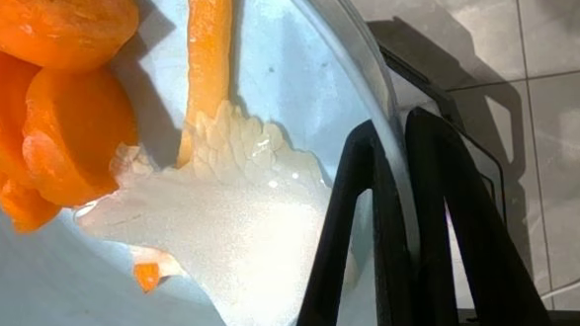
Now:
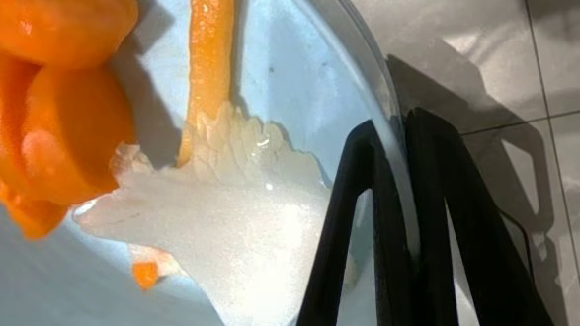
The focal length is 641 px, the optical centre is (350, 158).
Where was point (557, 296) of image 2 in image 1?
[523, 235]
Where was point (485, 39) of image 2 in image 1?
[478, 7]
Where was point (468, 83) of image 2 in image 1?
[461, 45]
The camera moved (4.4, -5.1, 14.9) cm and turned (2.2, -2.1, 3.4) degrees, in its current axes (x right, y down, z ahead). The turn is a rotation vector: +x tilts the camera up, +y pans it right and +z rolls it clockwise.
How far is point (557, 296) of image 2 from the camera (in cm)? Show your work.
Same point in image 1: (523, 235)
Lens distortion: small
Corrected for the turn = (523, 235) rotated by (-2.2, 2.1, -3.4) degrees = (555, 250)
Parallax in y = 250 - 296 = -46 px
Pixels from centre = 250 - 158 = 92 px
Depth = (focal length × move down - pixels from centre × move ahead) / parallax = (641 × (-5.1) - 92 × 14.9) / (-46) = (-3269.1 - 1370.8) / (-46) = -4639.9 / (-46) = 100.9 cm
